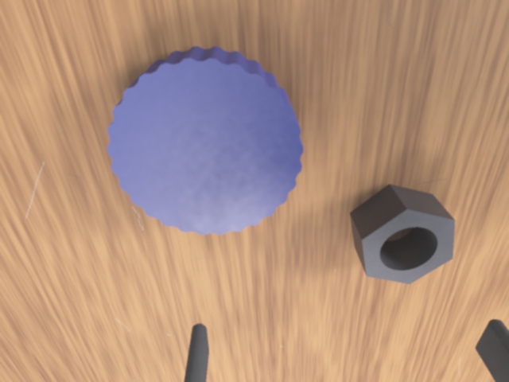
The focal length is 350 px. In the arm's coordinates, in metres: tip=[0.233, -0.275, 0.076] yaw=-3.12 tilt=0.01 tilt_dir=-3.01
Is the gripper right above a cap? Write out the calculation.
Cap: at (206, 142)
Spot straight below the gripper: (325, 268)
Gap right in the picture ≈ -0.046 m
Gap up in the picture ≈ 0.068 m
Picture right, in the arm's axes = (cos(yaw), sin(yaw)) = (cos(-3.12), sin(-3.12)) = (-1.000, -0.022)
Picture up, in the arm's axes = (-sin(yaw), cos(yaw)) = (0.022, -1.000)
Move = gap right × picture right + gap up × picture up = -0.046 × (-1.000, -0.022) + 0.068 × (0.022, -1.000) = (0.047, -0.067) m
Goal = tip + move = (0.233, -0.275) + (0.047, -0.067) = (0.280, -0.342) m
Length of the move = √(0.047² + (-0.067)²) = 0.082 m
Lined up (within 0.02 m)? 0.082 ≥ 0.02, so no
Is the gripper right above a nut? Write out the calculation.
Nut: at (408, 248)
Spot straight below the gripper: (325, 268)
Gap right in the picture ≈ 0.030 m
Gap up in the picture ≈ 0.016 m
Picture right, in the arm's axes = (cos(yaw), sin(yaw)) = (cos(-3.12), sin(-3.12)) = (-1.000, -0.022)
Picture up, in the arm's axes = (-sin(yaw), cos(yaw)) = (0.022, -1.000)
Move = gap right × picture right + gap up × picture up = 0.030 × (-1.000, -0.022) + 0.016 × (0.022, -1.000) = (-0.030, -0.017) m
Goal = tip + move = (0.233, -0.275) + (-0.030, -0.017) = (0.203, -0.292) m
Length of the move = √((-0.030)² + (-0.017)²) = 0.034 m
Lined up (within 0.02 m)? 0.034 ≥ 0.02, so no
